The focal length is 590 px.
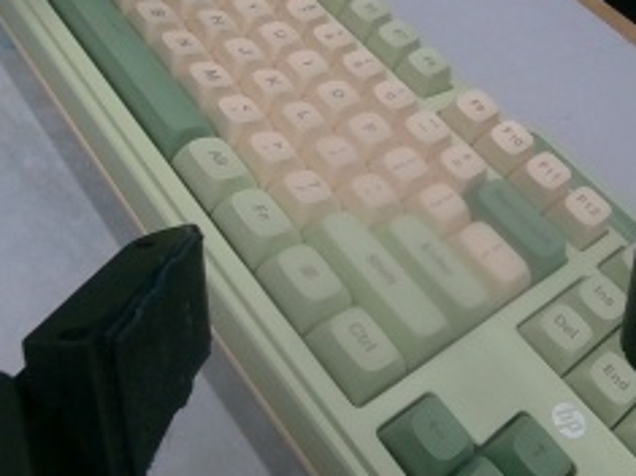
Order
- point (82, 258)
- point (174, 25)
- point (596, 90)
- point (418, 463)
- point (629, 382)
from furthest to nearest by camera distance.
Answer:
1. point (596, 90)
2. point (174, 25)
3. point (82, 258)
4. point (629, 382)
5. point (418, 463)

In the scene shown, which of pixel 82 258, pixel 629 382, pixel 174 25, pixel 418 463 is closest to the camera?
pixel 418 463

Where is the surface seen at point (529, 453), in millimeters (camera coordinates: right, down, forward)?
(52, 53, 139)

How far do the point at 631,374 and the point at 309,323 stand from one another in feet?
0.306

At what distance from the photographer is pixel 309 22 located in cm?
23.6

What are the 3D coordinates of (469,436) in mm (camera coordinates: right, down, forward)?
(37, 48, 140)

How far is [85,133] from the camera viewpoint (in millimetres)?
201

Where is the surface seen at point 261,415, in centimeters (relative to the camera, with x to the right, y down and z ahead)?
(-1.5, 4.8, 16.1)

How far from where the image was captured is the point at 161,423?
8.1 cm

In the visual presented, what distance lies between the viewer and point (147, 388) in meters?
0.077

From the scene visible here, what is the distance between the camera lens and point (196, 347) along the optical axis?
9.5 cm

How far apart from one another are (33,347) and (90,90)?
5.88 inches

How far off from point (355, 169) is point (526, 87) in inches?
7.08

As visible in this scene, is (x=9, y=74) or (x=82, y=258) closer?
(x=82, y=258)

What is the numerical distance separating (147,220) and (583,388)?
136 mm

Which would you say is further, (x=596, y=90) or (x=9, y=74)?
(x=596, y=90)

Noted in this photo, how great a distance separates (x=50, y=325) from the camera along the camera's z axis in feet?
0.229

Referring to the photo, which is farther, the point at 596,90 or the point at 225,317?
the point at 596,90

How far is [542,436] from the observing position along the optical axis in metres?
0.144

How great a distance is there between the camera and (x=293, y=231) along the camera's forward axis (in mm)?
169

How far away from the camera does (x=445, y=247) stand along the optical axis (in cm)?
17.8

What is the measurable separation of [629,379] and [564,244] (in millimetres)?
47

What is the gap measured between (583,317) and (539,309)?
1.3 cm
